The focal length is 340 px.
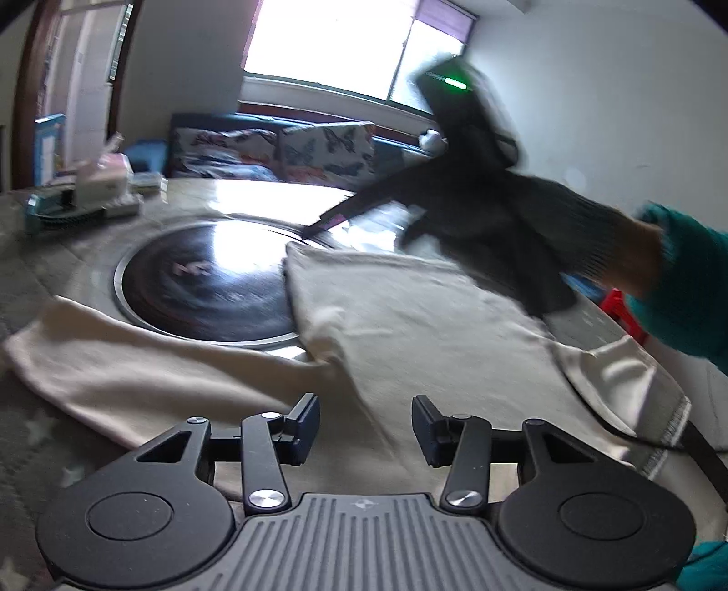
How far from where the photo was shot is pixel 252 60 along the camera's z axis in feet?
6.70

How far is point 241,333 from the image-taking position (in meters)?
0.24

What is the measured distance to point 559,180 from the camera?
2045mm

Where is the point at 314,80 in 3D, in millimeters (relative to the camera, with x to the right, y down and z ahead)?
(-435, -2056, 2364)

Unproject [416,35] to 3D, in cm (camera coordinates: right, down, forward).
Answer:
(49.0, -270.3, 235.1)

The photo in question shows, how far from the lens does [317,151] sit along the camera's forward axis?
73.25 inches

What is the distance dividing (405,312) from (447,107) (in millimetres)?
188

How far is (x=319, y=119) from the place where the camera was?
7.213 ft

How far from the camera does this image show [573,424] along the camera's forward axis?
0.23 m

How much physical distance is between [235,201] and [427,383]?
0.40 metres

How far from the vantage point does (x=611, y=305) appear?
1519 mm

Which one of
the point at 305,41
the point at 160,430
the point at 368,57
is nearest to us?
the point at 160,430

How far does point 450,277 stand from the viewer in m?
0.40

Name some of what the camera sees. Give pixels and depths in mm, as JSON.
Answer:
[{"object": "cream garment", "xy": [409, 328], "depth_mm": 290}, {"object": "round black cooktop", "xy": [209, 291], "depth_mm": 273}]

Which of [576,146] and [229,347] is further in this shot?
[576,146]

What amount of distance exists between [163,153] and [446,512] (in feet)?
6.14

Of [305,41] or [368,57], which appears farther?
[368,57]

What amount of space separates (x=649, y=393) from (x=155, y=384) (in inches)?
20.45
